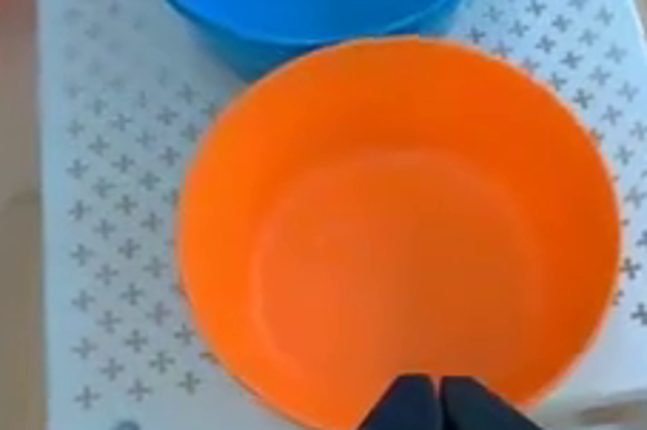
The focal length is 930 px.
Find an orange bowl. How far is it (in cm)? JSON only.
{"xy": [403, 212], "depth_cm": 27.8}
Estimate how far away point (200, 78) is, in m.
0.329
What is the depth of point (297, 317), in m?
0.270
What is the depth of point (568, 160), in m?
0.256
